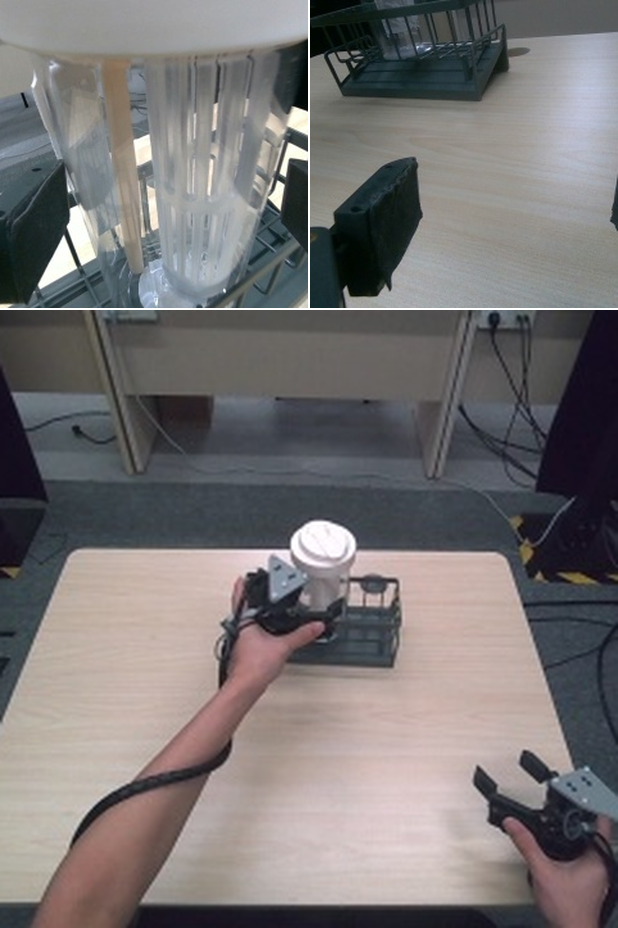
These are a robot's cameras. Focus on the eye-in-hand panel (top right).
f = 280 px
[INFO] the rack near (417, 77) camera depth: 36.5 cm
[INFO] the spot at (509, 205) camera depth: 18.0 cm
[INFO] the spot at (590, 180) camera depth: 18.1 cm
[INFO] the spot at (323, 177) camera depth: 25.4 cm
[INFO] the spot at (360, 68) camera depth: 42.5 cm
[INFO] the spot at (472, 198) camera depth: 19.3 cm
